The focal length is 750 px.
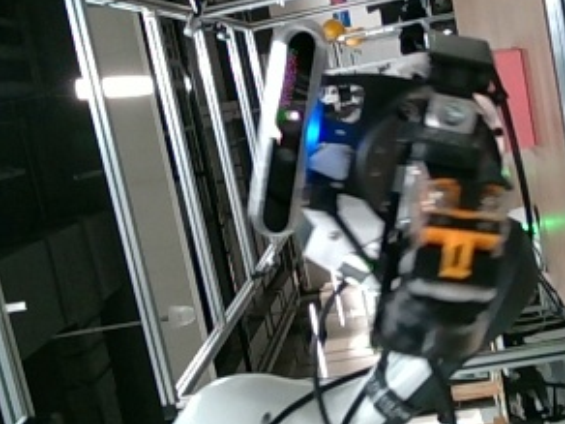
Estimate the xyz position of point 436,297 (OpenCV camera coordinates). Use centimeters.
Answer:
(8.0, 4.4, 38.7)

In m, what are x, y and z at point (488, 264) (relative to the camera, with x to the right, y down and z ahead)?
(0.107, 0.027, 0.382)

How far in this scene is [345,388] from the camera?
1.872 feet

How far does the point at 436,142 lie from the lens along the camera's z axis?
388mm

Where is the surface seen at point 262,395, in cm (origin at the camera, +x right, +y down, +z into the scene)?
(-1.5, 14.2, 59.5)

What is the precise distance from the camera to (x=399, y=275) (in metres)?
0.404

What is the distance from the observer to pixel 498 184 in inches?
15.24

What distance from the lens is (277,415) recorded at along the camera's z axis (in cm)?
57.6

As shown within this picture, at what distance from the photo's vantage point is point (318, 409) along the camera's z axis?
0.570 m

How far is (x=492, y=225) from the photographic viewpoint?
381 millimetres

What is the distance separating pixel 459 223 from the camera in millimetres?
380

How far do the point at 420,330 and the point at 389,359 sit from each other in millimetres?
118

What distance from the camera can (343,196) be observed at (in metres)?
0.426
